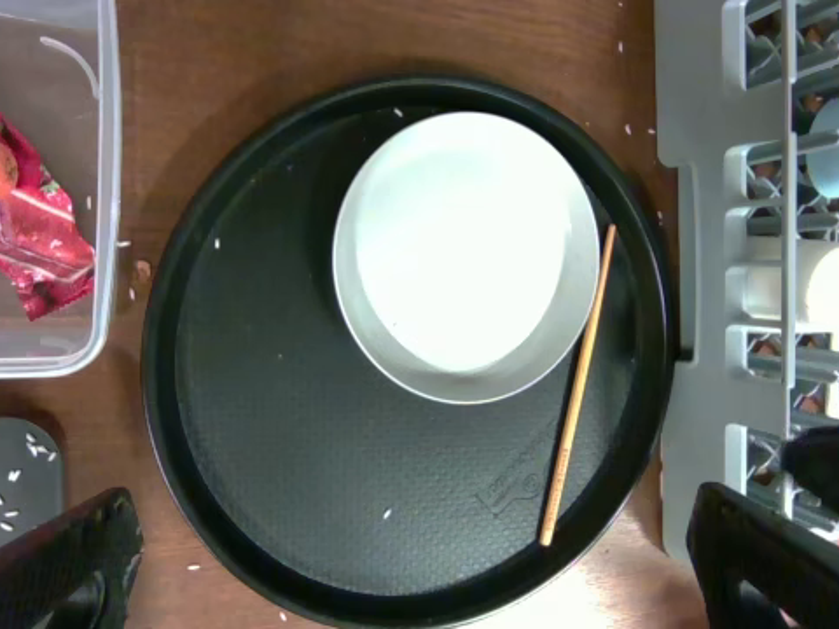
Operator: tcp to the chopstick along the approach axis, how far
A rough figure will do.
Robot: About 0.33m along the axis.
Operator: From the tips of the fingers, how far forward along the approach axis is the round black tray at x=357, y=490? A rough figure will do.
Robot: About 0.21m along the axis.
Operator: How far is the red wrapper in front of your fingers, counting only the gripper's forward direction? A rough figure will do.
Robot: Approximately 0.21m.
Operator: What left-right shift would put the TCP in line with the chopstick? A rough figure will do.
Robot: That's 0.14m to the right.
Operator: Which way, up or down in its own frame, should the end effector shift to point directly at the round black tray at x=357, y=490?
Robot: It's down.
